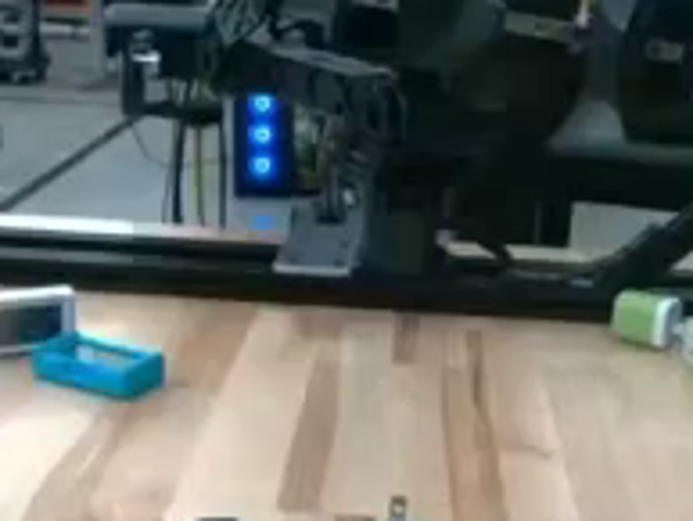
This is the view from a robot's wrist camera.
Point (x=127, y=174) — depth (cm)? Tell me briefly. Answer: That's 356.3 cm.
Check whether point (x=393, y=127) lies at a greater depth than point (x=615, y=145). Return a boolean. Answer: false
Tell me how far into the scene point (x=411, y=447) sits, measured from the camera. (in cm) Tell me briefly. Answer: It's roughly 54.5 cm from the lens.
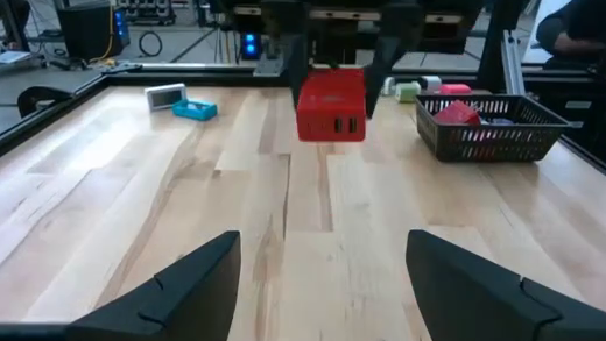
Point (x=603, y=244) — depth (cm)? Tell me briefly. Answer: That's 32.3 cm.
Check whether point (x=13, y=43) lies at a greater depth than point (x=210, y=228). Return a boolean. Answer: true
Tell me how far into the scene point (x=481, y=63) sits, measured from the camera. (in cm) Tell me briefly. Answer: It's roughly 70.8 cm from the lens.
